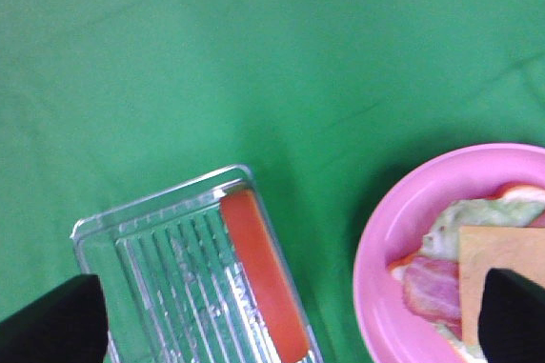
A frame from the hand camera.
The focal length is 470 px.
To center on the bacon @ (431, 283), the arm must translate right.
